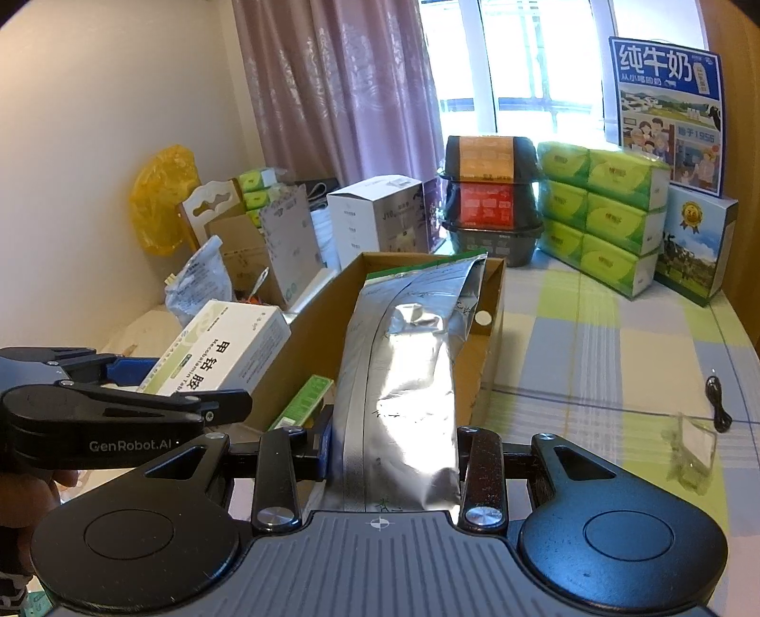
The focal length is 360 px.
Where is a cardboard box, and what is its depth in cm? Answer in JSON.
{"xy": [378, 213], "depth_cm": 58.0}
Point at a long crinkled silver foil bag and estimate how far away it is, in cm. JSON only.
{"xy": [394, 416], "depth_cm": 9.9}
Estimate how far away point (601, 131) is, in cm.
122.8
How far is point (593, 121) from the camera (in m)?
1.228
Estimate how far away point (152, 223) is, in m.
1.247
